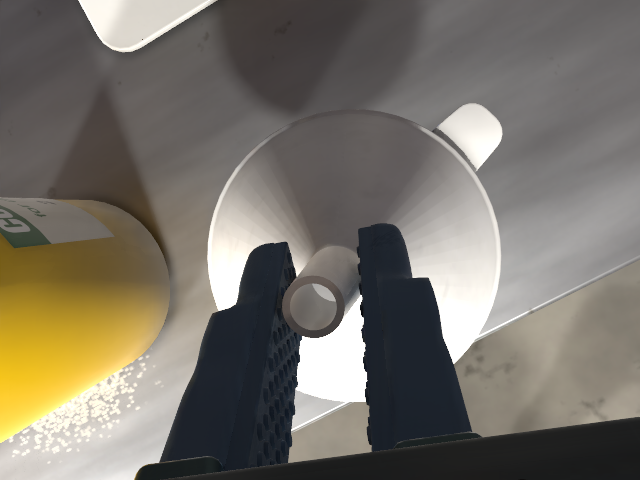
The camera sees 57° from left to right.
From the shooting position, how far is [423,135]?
22.0 centimetres

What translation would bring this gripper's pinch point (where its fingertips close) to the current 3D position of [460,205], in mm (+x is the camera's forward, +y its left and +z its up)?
(55, -47, 19)

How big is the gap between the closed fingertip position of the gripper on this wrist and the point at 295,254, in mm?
22

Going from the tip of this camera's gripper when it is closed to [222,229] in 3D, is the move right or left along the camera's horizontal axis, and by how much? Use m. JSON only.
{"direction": "left", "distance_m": 0.040}

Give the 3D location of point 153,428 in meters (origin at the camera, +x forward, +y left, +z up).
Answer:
(0.398, 0.113, -0.128)

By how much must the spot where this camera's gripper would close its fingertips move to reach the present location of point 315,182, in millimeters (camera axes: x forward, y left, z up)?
(39, 4, 26)

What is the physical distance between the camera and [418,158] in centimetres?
20.8

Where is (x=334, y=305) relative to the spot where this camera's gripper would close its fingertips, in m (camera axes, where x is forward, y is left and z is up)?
(0.000, -0.001, -0.010)

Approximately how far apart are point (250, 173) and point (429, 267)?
0.078 m

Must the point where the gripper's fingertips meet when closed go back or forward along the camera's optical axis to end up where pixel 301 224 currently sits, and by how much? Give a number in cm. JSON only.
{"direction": "forward", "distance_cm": 2.5}

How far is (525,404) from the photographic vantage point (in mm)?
1256

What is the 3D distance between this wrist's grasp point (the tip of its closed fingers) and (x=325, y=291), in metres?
0.228

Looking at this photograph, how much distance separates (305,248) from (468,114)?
3.84 inches

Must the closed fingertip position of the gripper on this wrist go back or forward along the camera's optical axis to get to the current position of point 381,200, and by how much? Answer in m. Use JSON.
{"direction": "forward", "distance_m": 0.031}

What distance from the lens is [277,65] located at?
0.374 meters

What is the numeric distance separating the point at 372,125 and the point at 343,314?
12.2 cm

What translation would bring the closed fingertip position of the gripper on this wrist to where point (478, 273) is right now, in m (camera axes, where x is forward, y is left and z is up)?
(0.059, -0.055, -0.005)

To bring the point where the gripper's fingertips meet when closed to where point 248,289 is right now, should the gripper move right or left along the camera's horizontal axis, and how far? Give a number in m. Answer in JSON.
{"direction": "left", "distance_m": 0.018}

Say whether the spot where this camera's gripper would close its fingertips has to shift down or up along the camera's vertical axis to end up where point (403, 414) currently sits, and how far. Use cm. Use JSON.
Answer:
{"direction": "down", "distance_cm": 1.8}

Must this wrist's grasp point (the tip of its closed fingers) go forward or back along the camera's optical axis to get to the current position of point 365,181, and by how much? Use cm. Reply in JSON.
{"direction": "forward", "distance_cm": 3.6}
